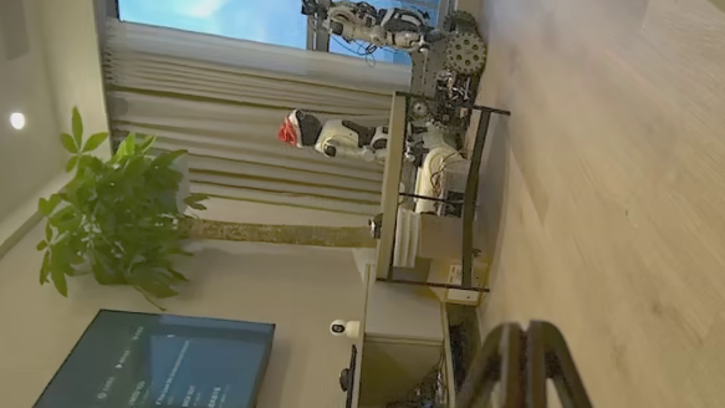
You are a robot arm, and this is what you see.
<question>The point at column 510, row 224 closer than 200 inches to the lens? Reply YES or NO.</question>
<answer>YES</answer>
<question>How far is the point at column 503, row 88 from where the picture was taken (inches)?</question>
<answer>The point at column 503, row 88 lies at roughly 105 inches from the camera.</answer>
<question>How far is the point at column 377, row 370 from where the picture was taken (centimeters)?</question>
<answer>Relative to the camera, the point at column 377, row 370 sits at a depth of 248 centimeters.</answer>
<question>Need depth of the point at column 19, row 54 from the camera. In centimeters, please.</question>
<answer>The z-distance from the camera to the point at column 19, row 54 is 387 centimeters.</answer>
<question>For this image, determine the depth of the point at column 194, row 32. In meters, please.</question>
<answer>The point at column 194, row 32 appears at a camera distance of 4.14 meters.</answer>
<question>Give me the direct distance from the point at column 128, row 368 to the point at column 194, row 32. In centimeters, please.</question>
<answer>The segment joining the point at column 128, row 368 and the point at column 194, row 32 has a length of 211 centimeters.</answer>
